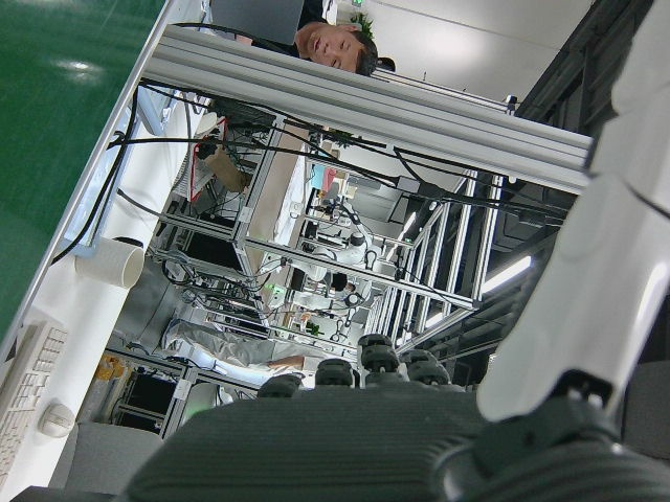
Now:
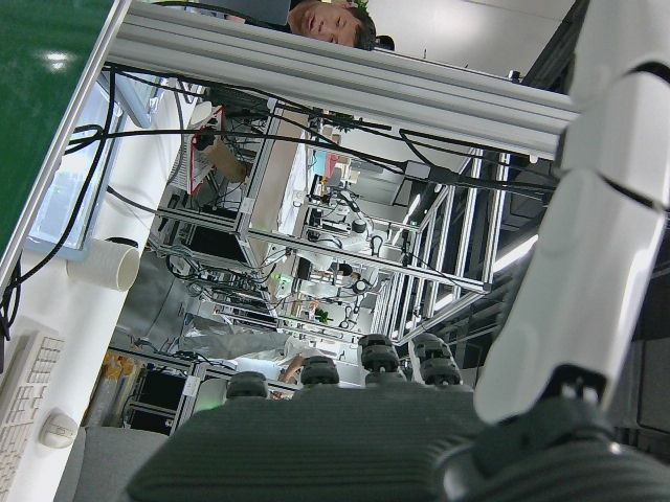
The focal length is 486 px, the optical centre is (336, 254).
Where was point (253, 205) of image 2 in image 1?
[252, 214]
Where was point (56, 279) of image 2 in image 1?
[64, 274]
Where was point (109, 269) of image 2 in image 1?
[115, 267]
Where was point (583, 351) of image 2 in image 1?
moved
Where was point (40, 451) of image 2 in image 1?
[38, 439]
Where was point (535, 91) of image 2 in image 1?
[515, 119]
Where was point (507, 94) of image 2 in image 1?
[490, 121]
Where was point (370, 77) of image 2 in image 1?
[368, 100]
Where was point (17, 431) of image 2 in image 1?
[20, 416]
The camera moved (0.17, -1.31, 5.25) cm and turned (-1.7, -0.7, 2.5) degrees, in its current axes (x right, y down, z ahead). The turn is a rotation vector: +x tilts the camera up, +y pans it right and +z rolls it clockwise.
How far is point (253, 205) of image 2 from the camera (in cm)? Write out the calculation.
Same point in image 1: (252, 214)
Lens distortion: small
With the camera's turn undone = (252, 214) rotated by (1.7, 0.7, -2.5) degrees = (256, 203)
Disparity in x = 256 - 253 = 3 px, too small to triangulate
Estimated depth ≈ 220.6 cm
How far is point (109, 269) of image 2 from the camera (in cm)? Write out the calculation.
Same point in image 1: (115, 267)
Lens distortion: small
With the camera's turn undone = (115, 267) rotated by (1.7, 0.7, -2.5) degrees = (123, 262)
Disparity in x = 123 - 109 = 14 px
Pixels from centre = 123 - 336 = -213 px
Depth = (focal length · move right - pixels from centre · move ahead) / disparity = (486 · 0.17 - (-213) · 5.25) / 14 = (82.62 - (-1118.25)) / 14 = 1200.87 / 14 = 85.8 cm
